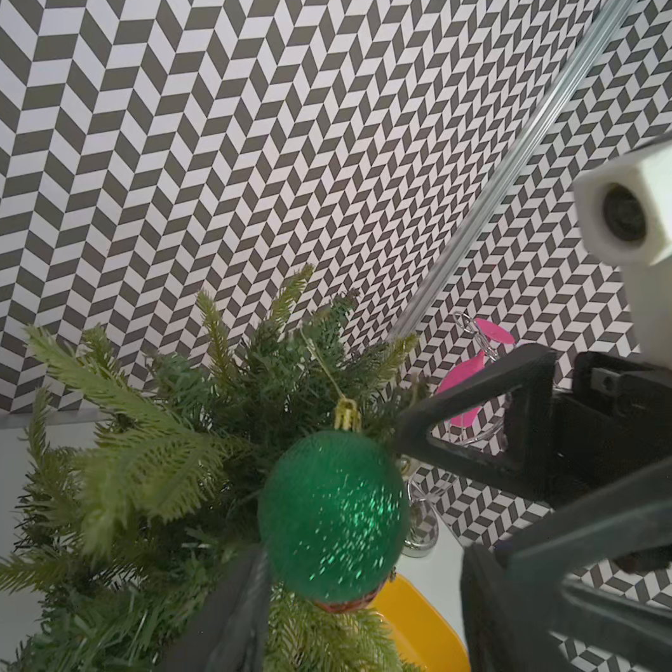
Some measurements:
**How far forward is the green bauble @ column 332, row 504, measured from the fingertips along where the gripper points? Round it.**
5 centimetres.

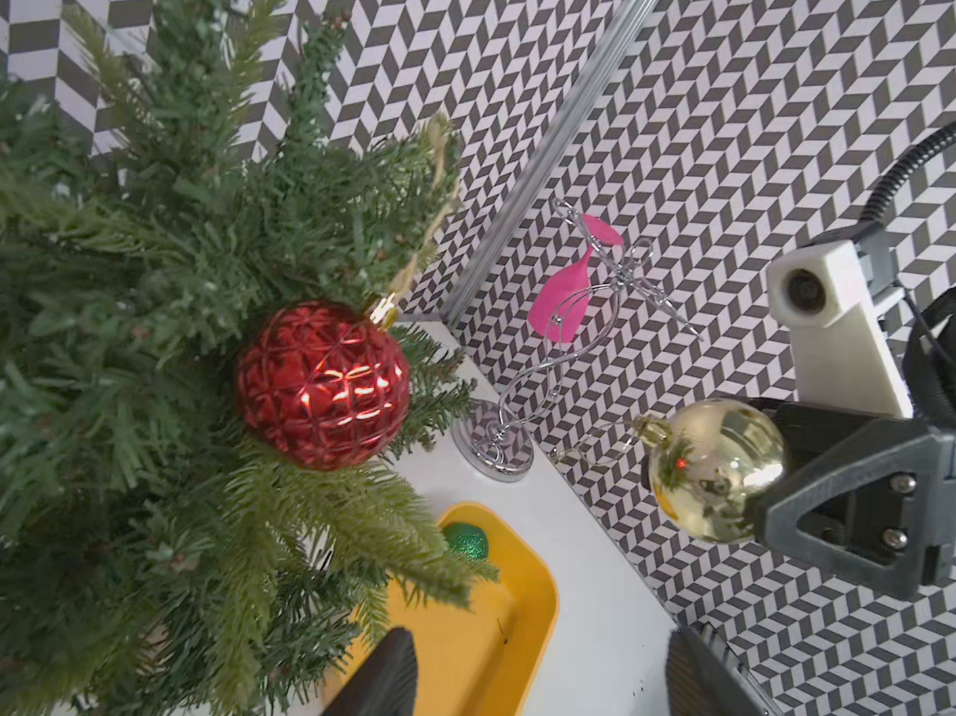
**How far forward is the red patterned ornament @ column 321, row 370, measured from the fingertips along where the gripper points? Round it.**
6 centimetres.

